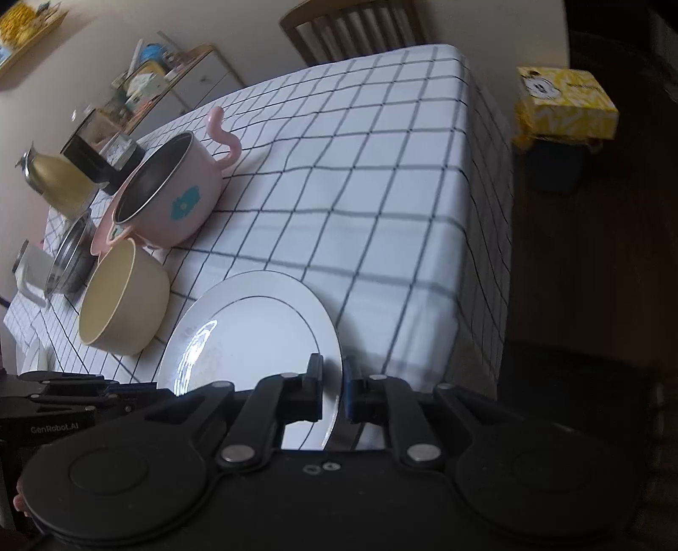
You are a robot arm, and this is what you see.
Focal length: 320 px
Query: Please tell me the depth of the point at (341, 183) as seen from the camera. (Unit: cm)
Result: Looks like 24.9 cm.
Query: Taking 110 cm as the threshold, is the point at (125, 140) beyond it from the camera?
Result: no
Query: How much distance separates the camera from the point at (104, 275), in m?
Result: It's 0.279 m away.
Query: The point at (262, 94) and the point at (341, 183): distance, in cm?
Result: 30.4 cm or so.
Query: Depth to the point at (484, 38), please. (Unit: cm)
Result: About 66.1 cm.
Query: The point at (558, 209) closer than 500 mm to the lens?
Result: no
